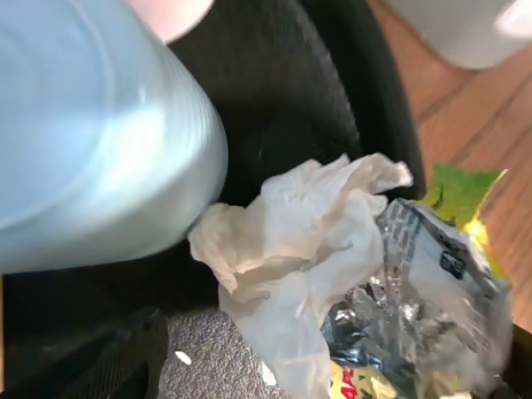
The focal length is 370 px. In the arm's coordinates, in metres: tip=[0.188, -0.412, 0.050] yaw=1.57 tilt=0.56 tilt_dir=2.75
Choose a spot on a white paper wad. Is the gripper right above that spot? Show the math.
White paper wad: at (286, 261)
Where the gripper would land: (295, 307)
Gap right in the image ≈ -0.003 m
Gap up in the image ≈ 0.013 m
Image right, in the arm's axes = (cos(yaw), sin(yaw)) = (cos(1.57), sin(1.57)) = (0.001, 1.000)
Image up, in the arm's axes = (-sin(yaw), cos(yaw)) = (-1.000, 0.001)
Move = gap right × image right + gap up × image up = -0.003 × (0.001, 1.000) + 0.013 × (-1.000, 0.001) = (-0.013, -0.003) m
Target = tip + move = (0.188, -0.412) + (-0.013, -0.003) = (0.175, -0.415) m
Distance to move = √((-0.013)² + (-0.003)²) = 0.013 m
Lined up (within 0.02 m)? 0.013 < 0.02, so yes
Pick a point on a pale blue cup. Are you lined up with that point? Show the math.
Pale blue cup: at (58, 135)
Where the gripper would land: (295, 307)
Gap right in the image ≈ -0.048 m
Gap up in the image ≈ 0.040 m
Image right, in the arm's axes = (cos(yaw), sin(yaw)) = (cos(1.57), sin(1.57)) = (0.001, 1.000)
Image up, in the arm's axes = (-sin(yaw), cos(yaw)) = (-1.000, 0.001)
Move = gap right × image right + gap up × image up = -0.048 × (0.001, 1.000) + 0.040 × (-1.000, 0.001) = (-0.040, -0.048) m
Target = tip + move = (0.188, -0.412) + (-0.040, -0.048) = (0.148, -0.460) m
Distance to move = √((-0.040)² + (-0.048)²) = 0.062 m
Lined up (within 0.02 m)? 0.062 ≥ 0.02, so no
